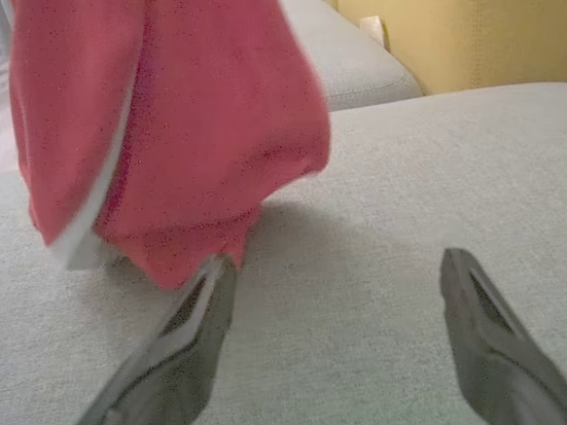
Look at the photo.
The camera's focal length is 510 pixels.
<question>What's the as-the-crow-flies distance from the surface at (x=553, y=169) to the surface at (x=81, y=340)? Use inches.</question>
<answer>about 12.4 in</answer>
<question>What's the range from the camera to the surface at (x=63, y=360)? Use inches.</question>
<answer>about 9.9 in</answer>
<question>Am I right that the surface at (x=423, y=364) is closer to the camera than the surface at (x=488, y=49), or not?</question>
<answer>yes</answer>
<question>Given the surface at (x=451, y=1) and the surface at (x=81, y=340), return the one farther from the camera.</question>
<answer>the surface at (x=451, y=1)</answer>
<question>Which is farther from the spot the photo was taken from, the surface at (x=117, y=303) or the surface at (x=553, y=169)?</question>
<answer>the surface at (x=553, y=169)</answer>
